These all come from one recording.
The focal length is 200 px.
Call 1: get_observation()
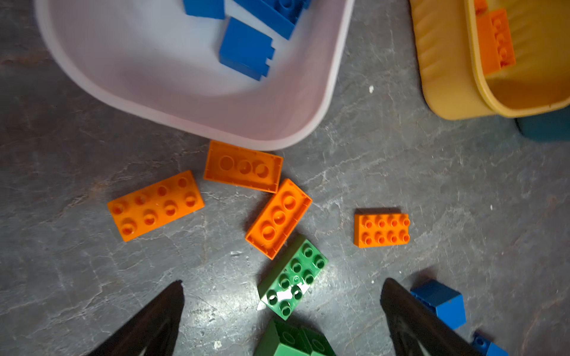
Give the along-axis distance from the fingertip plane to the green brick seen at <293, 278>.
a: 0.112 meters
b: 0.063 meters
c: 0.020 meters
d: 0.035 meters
b

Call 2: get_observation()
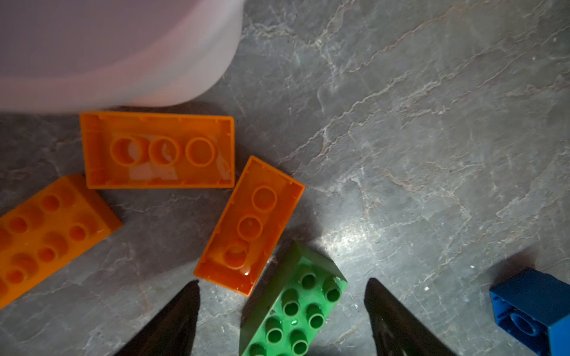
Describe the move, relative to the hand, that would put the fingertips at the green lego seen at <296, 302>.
right 0.008 meters, down 0.013 meters, forward 0.004 meters

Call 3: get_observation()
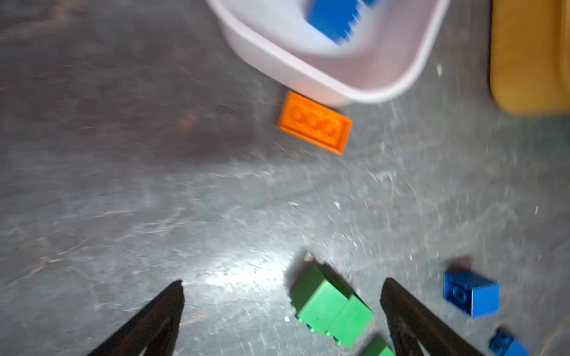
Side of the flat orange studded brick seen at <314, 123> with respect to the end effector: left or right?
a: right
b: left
a

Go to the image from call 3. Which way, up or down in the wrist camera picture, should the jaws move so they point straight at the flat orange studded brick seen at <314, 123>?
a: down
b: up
b

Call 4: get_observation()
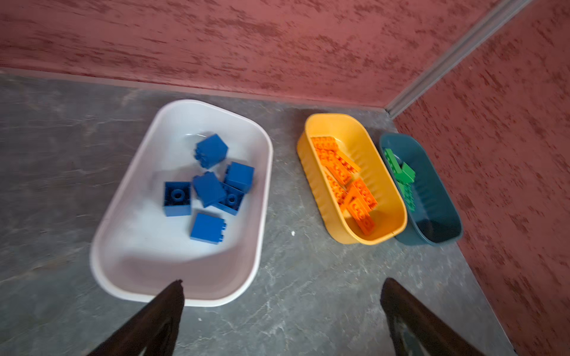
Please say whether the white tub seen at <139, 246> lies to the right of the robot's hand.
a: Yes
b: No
b

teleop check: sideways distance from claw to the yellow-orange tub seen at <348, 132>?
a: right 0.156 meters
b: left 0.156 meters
a

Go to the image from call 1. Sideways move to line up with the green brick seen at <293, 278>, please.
right 0.011 meters

